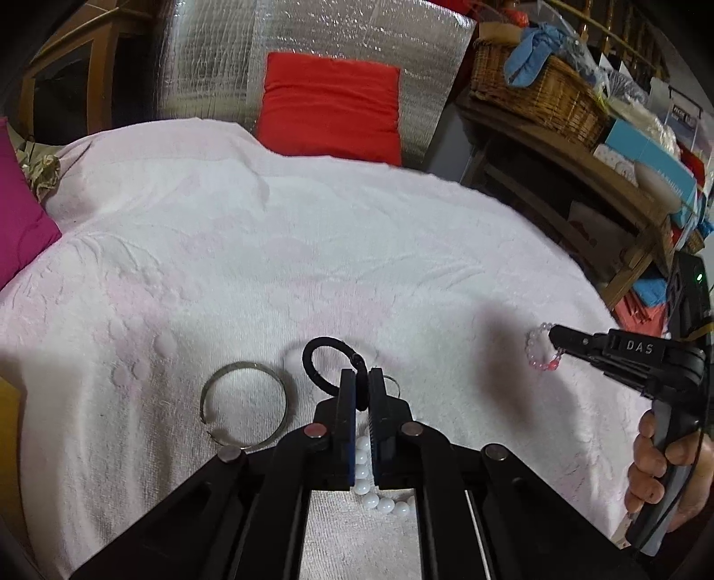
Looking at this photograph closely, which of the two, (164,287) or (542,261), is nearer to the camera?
(164,287)

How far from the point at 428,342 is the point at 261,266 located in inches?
6.18

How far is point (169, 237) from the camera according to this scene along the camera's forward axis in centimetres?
24.1

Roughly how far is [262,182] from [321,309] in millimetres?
256

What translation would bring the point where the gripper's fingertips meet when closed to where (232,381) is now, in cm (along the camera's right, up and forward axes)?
(-8.1, -1.4, 3.1)

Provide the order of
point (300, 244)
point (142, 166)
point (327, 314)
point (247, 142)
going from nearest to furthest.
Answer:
point (327, 314) → point (300, 244) → point (142, 166) → point (247, 142)

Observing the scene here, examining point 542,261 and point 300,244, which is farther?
point 542,261

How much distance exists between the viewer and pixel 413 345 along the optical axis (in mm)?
208

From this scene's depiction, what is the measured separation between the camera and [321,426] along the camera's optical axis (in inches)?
3.17

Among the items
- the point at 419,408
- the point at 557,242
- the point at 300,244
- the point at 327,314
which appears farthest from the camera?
the point at 557,242

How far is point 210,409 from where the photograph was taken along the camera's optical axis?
0.14 metres

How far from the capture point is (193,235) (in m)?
0.25

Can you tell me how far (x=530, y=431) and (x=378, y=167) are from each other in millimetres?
537

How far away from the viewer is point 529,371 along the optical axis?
217mm

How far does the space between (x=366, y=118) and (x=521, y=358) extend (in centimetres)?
69.1

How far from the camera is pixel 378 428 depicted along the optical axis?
0.268 ft

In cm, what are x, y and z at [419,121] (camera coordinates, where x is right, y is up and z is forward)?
(22.4, 65.4, 78.8)

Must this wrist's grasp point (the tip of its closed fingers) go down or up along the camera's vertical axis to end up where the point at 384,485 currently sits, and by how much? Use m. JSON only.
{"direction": "down", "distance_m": 0.017}

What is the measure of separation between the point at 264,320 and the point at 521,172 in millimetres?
1078

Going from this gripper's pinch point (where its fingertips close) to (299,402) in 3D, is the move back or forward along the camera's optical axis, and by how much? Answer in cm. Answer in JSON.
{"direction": "forward", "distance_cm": 3.3}

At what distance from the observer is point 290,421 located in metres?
0.15

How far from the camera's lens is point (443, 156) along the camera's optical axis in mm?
955

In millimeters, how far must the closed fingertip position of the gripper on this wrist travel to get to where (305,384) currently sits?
56

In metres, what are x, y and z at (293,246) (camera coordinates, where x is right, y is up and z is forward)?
(-0.063, 0.060, 0.264)

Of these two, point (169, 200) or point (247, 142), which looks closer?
point (169, 200)

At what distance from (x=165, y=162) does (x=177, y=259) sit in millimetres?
252

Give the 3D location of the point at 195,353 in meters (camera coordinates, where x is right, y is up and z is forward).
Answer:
(-0.112, -0.033, 0.166)
